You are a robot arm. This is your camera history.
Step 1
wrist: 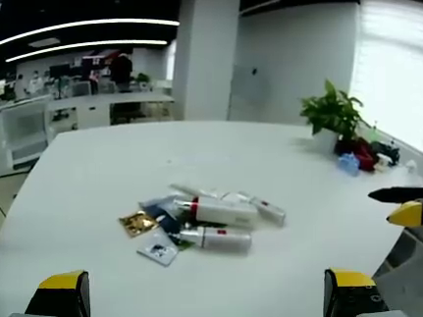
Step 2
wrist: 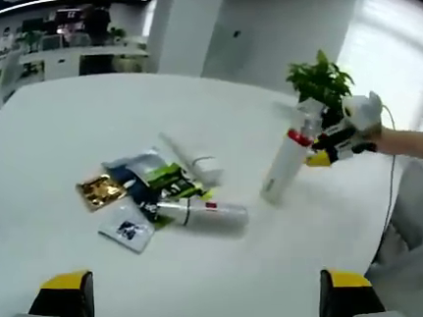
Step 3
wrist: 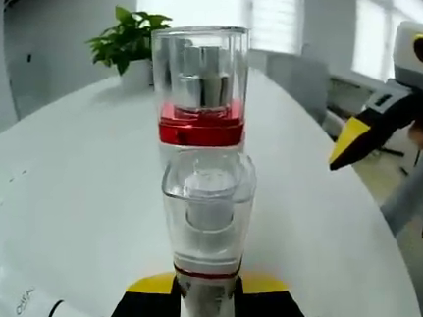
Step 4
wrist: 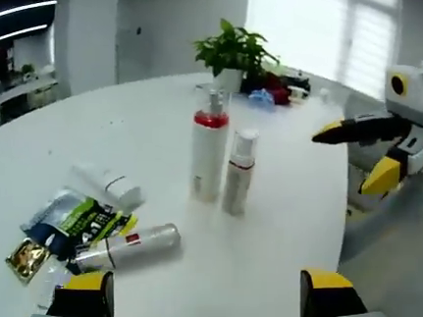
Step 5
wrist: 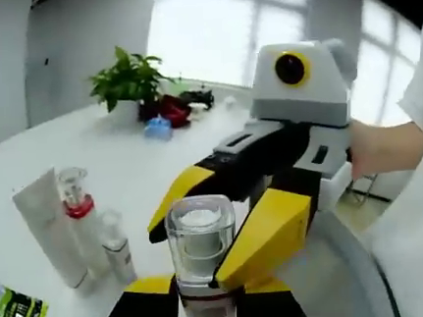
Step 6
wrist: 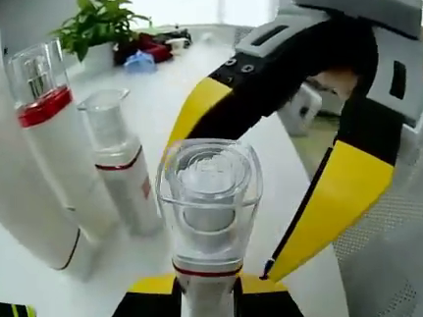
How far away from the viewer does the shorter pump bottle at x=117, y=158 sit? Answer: Approx. 0.113 m.
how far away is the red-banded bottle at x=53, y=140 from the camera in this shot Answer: Approx. 0.102 m.
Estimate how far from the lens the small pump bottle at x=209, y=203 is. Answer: Approx. 0.057 m.
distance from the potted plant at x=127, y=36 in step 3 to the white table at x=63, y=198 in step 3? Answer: Approx. 0.707 m.
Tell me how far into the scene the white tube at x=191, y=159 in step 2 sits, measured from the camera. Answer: Approx. 0.366 m.
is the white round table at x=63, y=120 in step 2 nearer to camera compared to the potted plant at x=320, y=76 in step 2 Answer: Yep.
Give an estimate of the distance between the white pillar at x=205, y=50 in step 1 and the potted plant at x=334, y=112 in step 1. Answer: Approx. 2.204 m.
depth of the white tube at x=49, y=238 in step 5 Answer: Approx. 0.153 m.
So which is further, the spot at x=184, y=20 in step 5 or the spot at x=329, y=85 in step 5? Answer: The spot at x=184, y=20 in step 5.
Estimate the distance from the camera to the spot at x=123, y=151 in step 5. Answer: Approx. 0.656 m.
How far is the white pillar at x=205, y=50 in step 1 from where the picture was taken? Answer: Approx. 2.615 m.
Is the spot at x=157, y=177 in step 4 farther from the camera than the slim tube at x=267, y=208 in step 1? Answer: Nope.
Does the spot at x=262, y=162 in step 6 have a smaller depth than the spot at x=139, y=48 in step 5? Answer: Yep.
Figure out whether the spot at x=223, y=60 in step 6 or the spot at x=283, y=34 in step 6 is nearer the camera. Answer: The spot at x=283, y=34 in step 6.
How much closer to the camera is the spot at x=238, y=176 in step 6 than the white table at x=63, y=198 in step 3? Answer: 0.161 m.
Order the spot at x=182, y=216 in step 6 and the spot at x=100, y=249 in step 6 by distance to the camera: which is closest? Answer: The spot at x=182, y=216 in step 6.
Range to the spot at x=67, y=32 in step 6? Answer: Approx. 0.582 m.
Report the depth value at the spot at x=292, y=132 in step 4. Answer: Approx. 0.633 m.
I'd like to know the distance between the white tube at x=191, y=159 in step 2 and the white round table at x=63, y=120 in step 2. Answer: Approx. 0.354 m.
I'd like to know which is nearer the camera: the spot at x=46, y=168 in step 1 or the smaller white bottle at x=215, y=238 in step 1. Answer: The smaller white bottle at x=215, y=238 in step 1.
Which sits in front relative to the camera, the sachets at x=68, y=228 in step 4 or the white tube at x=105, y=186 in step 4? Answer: The sachets.
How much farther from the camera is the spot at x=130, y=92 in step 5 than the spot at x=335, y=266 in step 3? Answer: 0.628 m.
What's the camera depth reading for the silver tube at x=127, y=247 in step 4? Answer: Approx. 0.190 m.
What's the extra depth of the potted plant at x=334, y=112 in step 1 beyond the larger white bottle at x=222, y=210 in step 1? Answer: Approx. 0.559 m.
